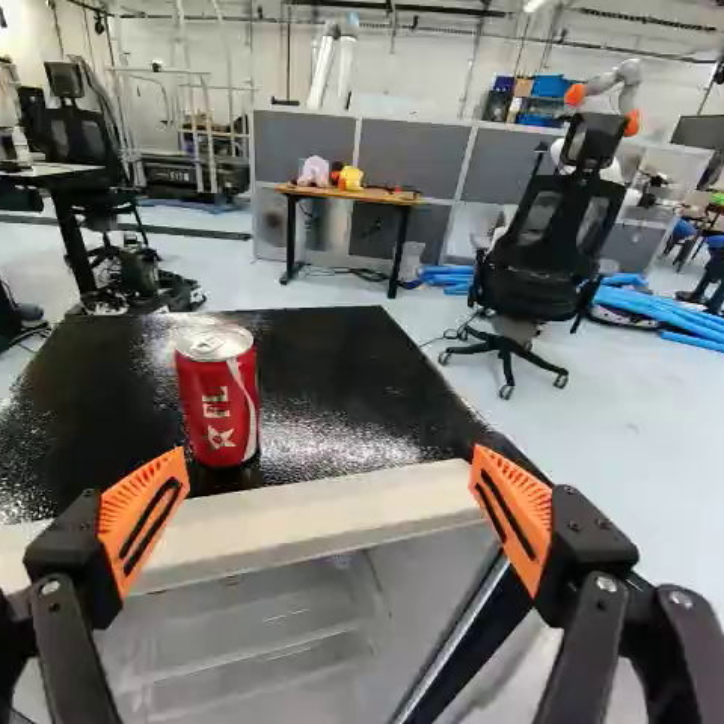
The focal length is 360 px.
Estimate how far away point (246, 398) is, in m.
0.282
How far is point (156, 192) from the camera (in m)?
5.052
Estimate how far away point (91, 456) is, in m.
0.304
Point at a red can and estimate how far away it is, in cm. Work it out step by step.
Pixel: (214, 355)
Edge pixels: (182, 398), (257, 393)
Apparent span = sqrt((257 - 182)**2 + (398 - 393)**2) = 75 px
True span ~ 5.6 cm
Distance from the camera = focal length * true span / apparent span = 360 * 5.6 / 75 = 26.9 cm
